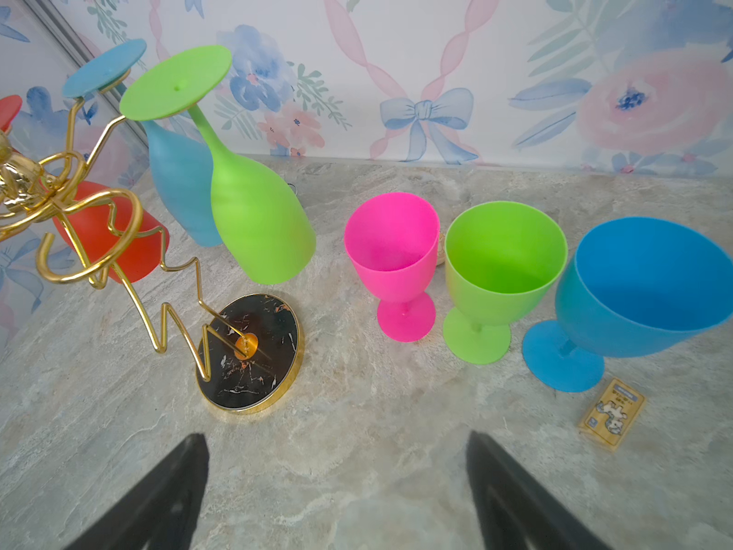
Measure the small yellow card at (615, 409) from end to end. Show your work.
Actual span ≈ 5.9 cm
Endpoints: (596, 439), (630, 387)
Apparent span = √((630 − 596)² + (439 − 387)²) = 62 px
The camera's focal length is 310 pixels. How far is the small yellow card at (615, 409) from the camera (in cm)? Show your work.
Distance = focal length × actual span / apparent span = 310 × 5.9 / 62 = 29.5 cm
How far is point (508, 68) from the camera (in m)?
0.400
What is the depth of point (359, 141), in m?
0.575
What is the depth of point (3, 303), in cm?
60.0
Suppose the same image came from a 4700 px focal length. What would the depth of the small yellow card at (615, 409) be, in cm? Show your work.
Distance = focal length × actual span / apparent span = 4700 × 5.9 / 62 = 447.3 cm
